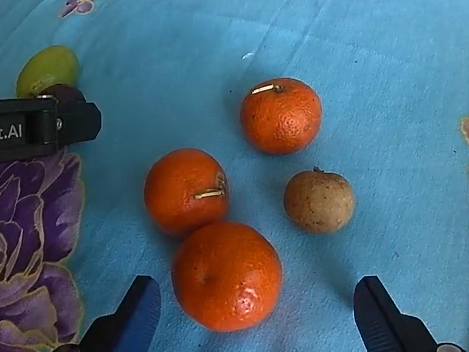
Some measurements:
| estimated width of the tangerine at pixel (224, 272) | 38 millimeters |
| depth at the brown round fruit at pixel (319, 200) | 128 millimeters |
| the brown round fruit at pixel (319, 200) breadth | 27 millimeters |
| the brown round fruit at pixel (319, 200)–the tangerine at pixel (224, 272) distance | 42 millimeters |
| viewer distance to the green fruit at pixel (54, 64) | 196 millimeters |
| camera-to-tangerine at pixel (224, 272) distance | 113 millimeters |
